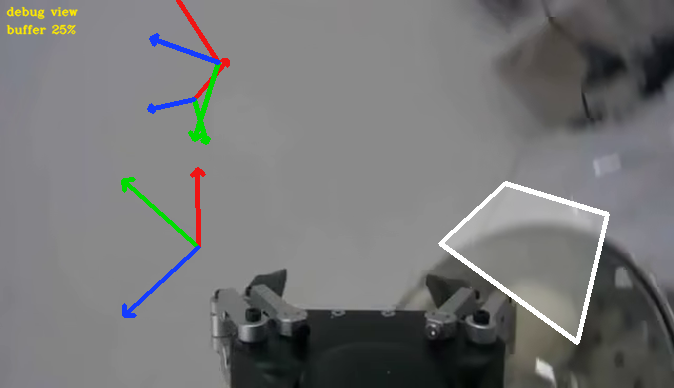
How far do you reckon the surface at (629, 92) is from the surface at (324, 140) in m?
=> Measured in 3D, the distance from the surface at (629, 92) to the surface at (324, 140) is 0.717 m.
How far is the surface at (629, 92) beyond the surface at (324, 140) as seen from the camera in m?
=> Seen from the camera, the surface at (629, 92) lies further off than the surface at (324, 140) by about 0.128 m.
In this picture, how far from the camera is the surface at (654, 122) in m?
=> Measured from the camera, the surface at (654, 122) is 0.677 m away.
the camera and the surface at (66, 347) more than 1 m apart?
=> No.
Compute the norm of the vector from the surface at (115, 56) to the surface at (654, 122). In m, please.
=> Going straight from the surface at (115, 56) to the surface at (654, 122) covers 0.990 m.
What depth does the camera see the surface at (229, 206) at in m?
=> The surface at (229, 206) sits 0.587 m from the camera.
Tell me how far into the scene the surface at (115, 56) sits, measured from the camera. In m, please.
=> The surface at (115, 56) sits 0.545 m from the camera.
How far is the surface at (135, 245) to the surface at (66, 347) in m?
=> The distance separating the surface at (135, 245) and the surface at (66, 347) is roughly 0.164 m.
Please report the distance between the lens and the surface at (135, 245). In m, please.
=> From the viewpoint of this photo, the surface at (135, 245) is 0.537 m away.
